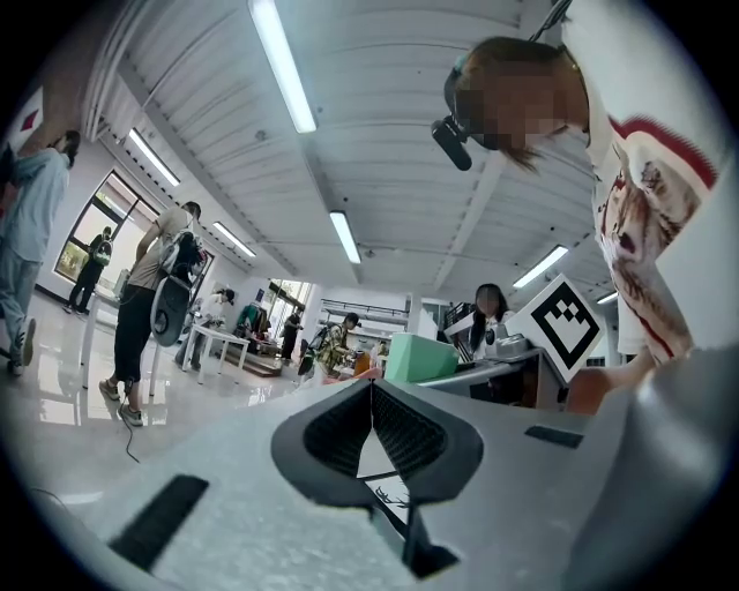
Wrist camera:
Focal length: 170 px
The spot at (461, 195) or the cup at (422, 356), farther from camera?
the spot at (461, 195)
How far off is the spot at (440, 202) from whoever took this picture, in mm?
1999 millimeters
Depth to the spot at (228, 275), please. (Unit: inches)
160.4 inches
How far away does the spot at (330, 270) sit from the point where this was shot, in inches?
173.5 inches
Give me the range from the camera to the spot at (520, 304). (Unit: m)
3.834 meters
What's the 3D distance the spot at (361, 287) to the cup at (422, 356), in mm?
4184 millimeters
